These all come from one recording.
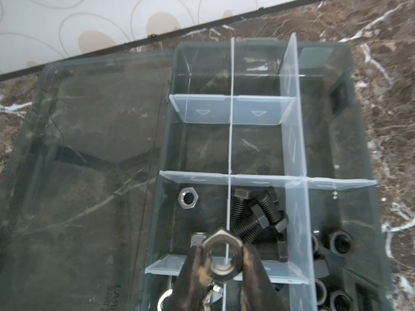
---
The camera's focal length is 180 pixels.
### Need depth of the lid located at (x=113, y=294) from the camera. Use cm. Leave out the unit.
19.5

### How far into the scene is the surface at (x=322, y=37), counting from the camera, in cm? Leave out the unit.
24.9

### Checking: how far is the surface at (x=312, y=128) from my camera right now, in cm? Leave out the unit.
21.3

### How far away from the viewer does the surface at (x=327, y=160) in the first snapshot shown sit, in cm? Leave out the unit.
20.0

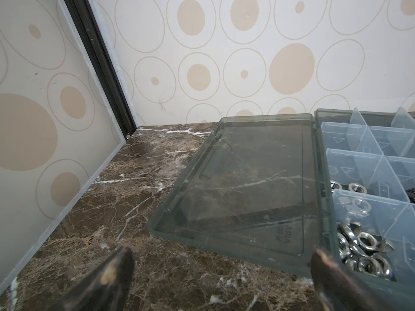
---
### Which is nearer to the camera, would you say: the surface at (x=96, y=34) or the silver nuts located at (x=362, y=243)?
silver nuts located at (x=362, y=243)

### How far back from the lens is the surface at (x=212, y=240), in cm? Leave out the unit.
21.7

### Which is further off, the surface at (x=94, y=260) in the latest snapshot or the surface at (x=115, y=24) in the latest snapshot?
surface at (x=115, y=24) in the latest snapshot

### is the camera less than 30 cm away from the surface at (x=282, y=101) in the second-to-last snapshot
yep

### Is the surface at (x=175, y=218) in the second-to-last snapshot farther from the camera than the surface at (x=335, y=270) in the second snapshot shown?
yep

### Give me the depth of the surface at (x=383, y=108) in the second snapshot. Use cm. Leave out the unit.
42.7

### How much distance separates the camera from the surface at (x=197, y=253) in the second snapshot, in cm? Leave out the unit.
20.9

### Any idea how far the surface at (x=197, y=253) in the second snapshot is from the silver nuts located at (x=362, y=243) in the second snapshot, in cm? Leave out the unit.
18.2

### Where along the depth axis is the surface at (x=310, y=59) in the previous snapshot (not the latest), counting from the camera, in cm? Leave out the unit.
20.7

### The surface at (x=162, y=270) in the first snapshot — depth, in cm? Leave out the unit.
14.3

